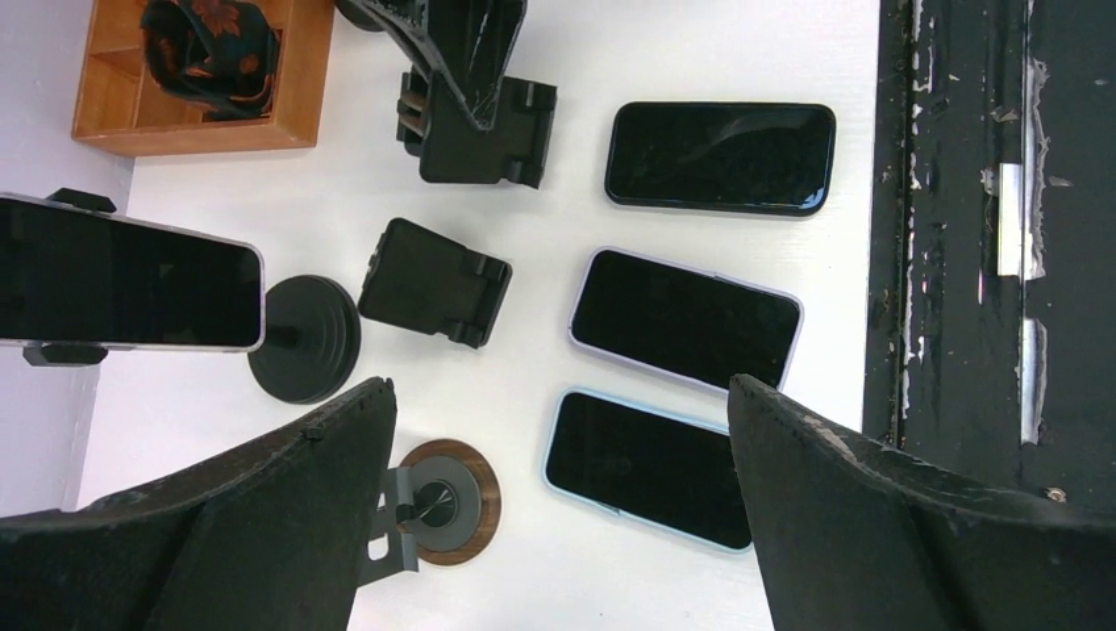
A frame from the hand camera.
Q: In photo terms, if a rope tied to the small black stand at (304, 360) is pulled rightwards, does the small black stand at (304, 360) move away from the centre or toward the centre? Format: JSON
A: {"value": "toward the centre"}
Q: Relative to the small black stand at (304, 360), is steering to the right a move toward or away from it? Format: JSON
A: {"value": "away from"}
